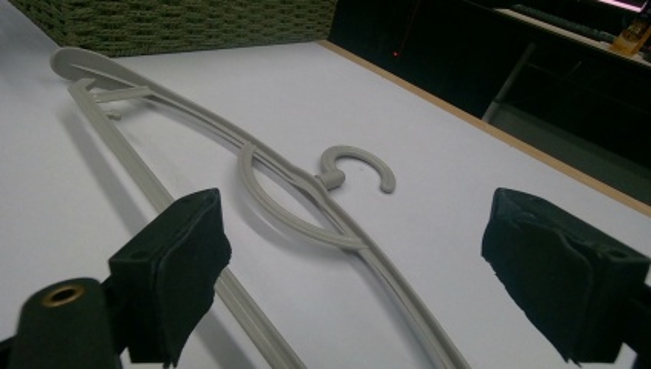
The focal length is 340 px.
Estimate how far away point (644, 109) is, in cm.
129.6
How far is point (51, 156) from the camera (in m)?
0.207
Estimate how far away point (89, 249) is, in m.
0.166
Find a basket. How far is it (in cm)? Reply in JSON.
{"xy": [114, 26], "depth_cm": 31.6}
